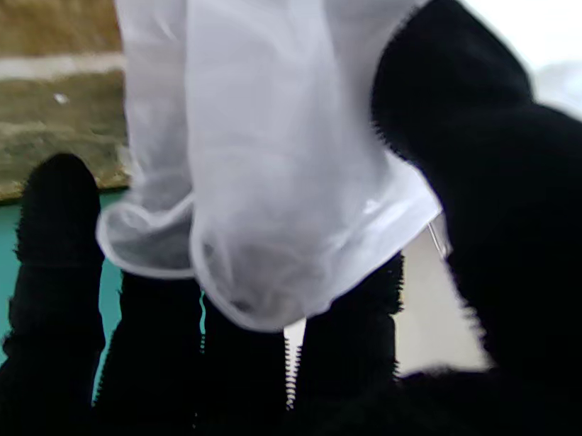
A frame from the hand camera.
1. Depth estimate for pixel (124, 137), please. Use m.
roughly 0.115 meters
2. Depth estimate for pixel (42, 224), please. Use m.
roughly 0.086 meters
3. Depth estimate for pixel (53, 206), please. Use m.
roughly 0.087 meters
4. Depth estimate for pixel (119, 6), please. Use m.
roughly 0.059 meters
